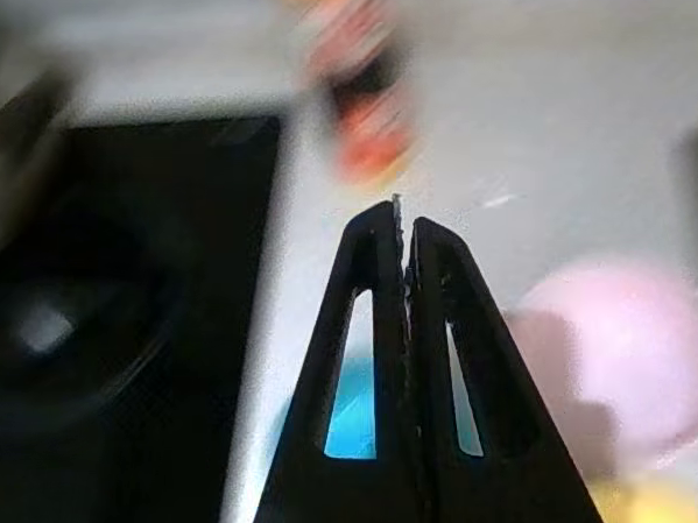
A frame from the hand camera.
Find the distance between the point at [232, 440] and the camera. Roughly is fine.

Roughly 0.44 meters.

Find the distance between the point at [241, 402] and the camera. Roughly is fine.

Roughly 0.45 meters.

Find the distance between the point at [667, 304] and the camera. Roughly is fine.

Roughly 0.45 meters.

